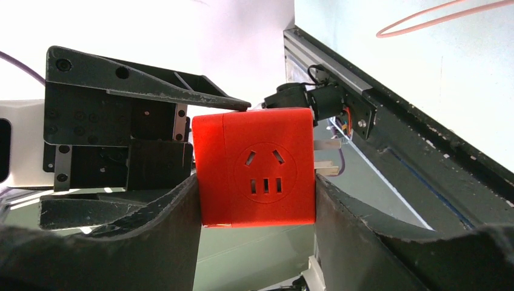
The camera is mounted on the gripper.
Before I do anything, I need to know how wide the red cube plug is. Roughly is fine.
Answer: 2 inches
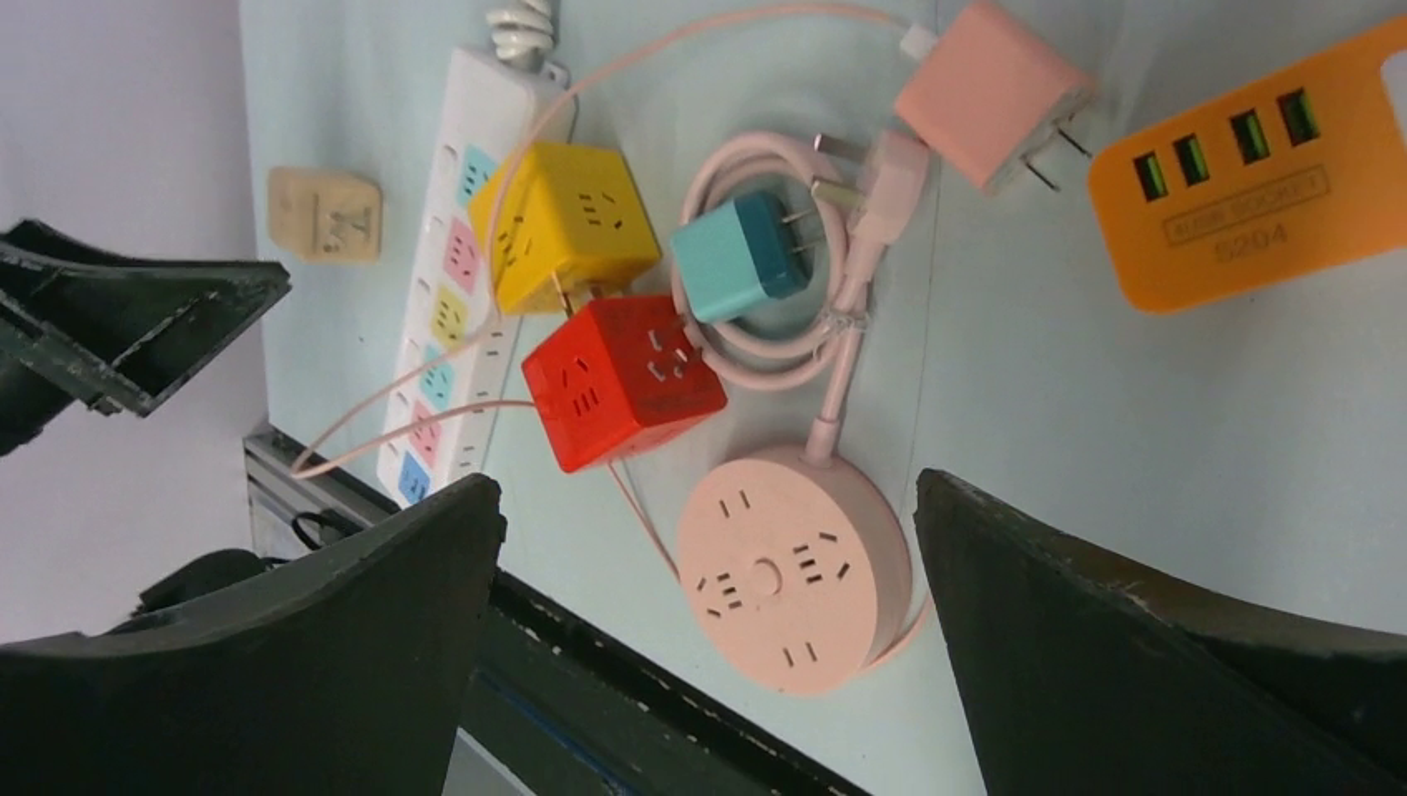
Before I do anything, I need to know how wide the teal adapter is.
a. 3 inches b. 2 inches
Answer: b
